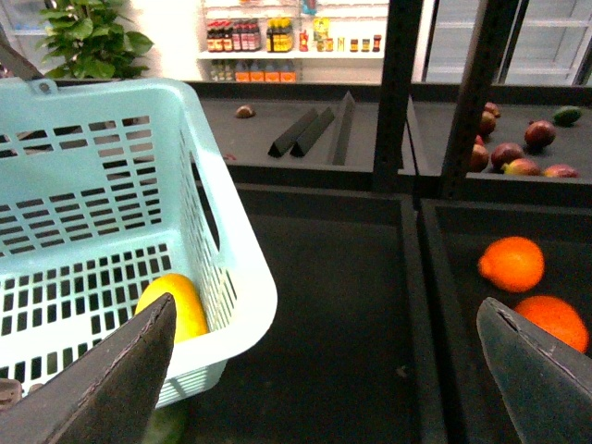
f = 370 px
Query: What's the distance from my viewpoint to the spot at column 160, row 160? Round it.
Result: 16 inches
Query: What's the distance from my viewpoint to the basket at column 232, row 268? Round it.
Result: 10 inches
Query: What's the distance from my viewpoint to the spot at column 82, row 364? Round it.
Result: 3 inches
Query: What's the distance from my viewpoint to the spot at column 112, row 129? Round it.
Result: 14 inches
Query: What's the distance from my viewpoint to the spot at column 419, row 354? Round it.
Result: 19 inches
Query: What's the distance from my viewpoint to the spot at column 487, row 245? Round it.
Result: 28 inches
